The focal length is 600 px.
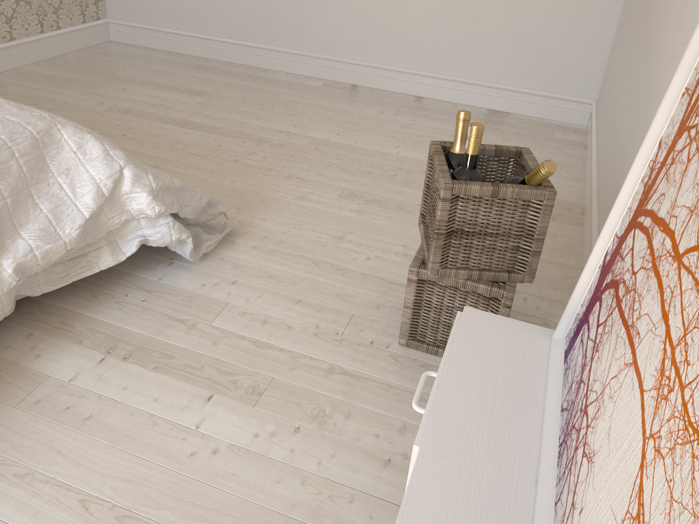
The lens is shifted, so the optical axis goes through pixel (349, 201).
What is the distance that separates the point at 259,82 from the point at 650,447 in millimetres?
3480

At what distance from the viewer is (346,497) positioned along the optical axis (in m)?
1.27

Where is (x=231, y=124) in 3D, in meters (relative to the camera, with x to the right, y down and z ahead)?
(-0.61, -0.40, 3.09)

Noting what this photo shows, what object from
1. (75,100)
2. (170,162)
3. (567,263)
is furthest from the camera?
(75,100)

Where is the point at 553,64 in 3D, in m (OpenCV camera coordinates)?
(1.15, -0.77, 3.40)

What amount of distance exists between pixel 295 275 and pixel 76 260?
66 cm

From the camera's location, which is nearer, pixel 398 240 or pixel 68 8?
pixel 398 240

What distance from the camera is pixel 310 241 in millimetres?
2159

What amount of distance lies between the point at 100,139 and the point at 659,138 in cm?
147

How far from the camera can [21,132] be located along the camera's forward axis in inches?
63.0

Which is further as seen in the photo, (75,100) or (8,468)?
(75,100)

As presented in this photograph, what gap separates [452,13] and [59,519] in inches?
122

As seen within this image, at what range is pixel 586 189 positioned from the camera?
2.68 metres

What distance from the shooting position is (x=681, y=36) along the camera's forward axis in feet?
4.69

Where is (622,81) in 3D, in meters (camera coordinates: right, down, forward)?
(1.09, -0.48, 2.41)

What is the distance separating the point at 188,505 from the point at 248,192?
1386 millimetres

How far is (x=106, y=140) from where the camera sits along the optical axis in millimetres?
1770

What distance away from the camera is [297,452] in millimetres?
1364

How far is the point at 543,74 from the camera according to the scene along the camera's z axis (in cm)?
344

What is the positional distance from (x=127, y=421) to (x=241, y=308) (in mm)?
480

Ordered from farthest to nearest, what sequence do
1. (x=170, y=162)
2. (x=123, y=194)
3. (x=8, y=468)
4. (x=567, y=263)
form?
(x=170, y=162) → (x=567, y=263) → (x=123, y=194) → (x=8, y=468)

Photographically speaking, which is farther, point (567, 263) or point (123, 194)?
point (567, 263)

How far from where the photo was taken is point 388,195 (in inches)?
99.2
